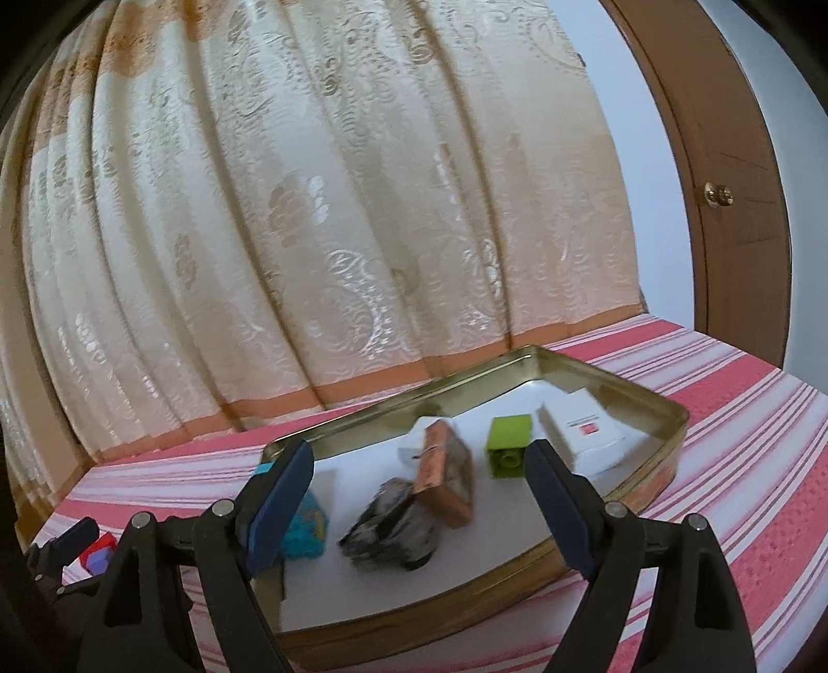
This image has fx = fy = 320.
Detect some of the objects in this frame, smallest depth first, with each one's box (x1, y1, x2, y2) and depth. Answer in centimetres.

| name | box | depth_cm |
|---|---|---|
| gold rectangular tray | [254, 346, 689, 670] | 10.3 |
| crumpled gray plastic bag | [338, 478, 440, 570] | 16.2 |
| brown box | [413, 420, 473, 528] | 18.1 |
| teal object | [281, 490, 328, 559] | 18.2 |
| white box | [538, 388, 625, 476] | 19.3 |
| green box | [486, 414, 532, 478] | 21.6 |

